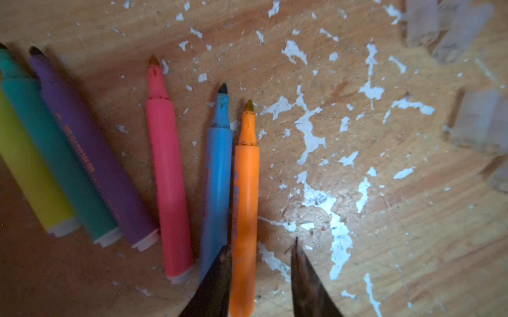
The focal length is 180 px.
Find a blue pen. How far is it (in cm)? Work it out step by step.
Pixel: (219, 142)
Edges: (206, 182), (230, 184)
Size in pixels = √((230 - 206)² + (184 - 182)²) = 24 px
True size ≈ 1.4 cm
Distance from the camera = focal length · true size / size in pixels = 180 · 1.4 / 24 = 10.5 cm
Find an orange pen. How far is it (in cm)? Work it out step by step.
Pixel: (246, 176)
Edges: (232, 208), (257, 208)
Size in pixels = 257 - 232 = 25 px
True size ≈ 1.5 cm
Distance from the camera = focal length · true size / size in pixels = 180 · 1.5 / 25 = 10.8 cm
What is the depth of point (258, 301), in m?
0.116
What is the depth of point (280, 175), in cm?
11.8
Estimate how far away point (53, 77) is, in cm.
9.9
